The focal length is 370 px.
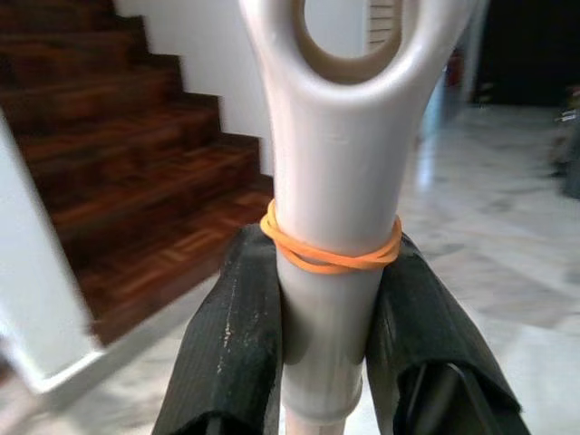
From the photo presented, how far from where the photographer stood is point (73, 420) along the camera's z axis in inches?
35.96

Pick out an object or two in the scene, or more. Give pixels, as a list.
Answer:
- orange rubber band [340, 262]

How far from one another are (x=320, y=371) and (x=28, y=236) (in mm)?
947

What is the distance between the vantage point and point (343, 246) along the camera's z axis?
0.060m

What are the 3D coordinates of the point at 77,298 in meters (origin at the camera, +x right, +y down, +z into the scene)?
(-0.537, 0.207, 0.916)

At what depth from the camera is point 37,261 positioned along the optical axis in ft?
2.744

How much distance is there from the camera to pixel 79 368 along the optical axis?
935mm

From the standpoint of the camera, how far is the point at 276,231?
6.3cm

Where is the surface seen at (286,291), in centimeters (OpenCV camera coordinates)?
(-0.1, 1.4, 6.9)

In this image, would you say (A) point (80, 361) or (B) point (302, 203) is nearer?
(B) point (302, 203)

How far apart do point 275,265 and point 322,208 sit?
2.0 centimetres

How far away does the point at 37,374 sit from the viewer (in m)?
0.893

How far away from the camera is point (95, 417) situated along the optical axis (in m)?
0.916

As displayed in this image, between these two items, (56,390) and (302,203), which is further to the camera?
(56,390)

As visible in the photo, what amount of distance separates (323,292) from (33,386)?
1.146 m

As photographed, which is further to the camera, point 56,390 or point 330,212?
point 56,390

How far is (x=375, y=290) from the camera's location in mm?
70

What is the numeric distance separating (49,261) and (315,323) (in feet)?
3.178
